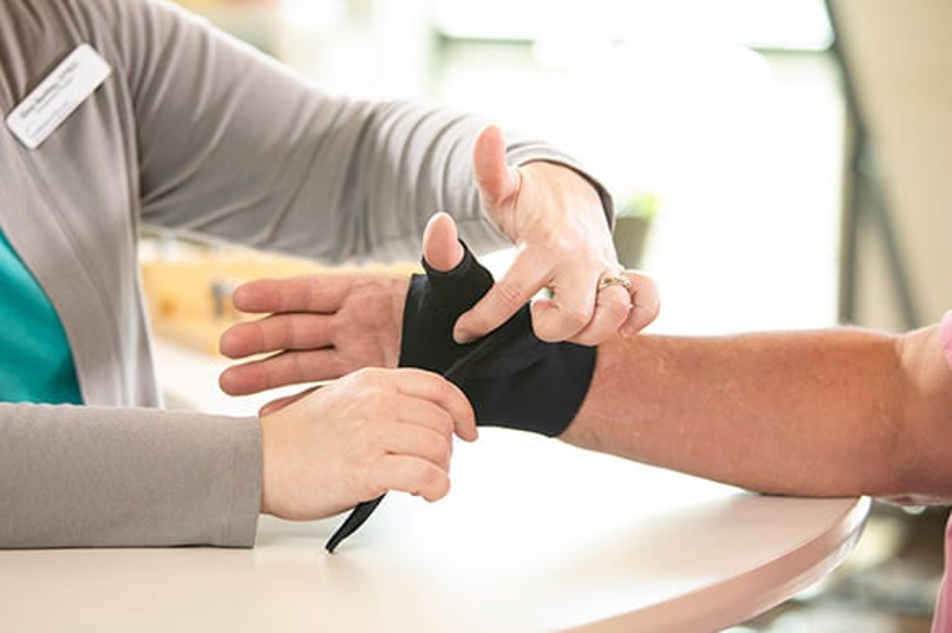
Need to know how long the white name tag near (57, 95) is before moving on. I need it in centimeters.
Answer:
7.7 centimeters
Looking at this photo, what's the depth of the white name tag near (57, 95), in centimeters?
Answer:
132.8 centimeters
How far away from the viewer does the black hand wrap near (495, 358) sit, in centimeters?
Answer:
119.5 centimeters
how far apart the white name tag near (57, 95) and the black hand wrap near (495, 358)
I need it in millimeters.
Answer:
359 millimeters
